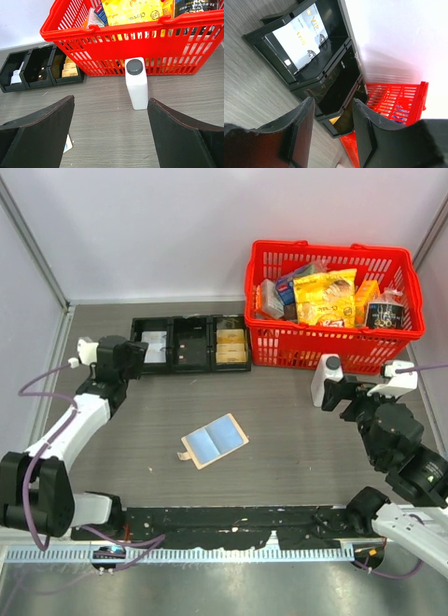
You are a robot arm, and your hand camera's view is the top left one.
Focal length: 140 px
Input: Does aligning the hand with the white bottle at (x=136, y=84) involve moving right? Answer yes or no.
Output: Yes.
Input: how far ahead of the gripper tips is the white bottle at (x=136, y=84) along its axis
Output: 105 millimeters.
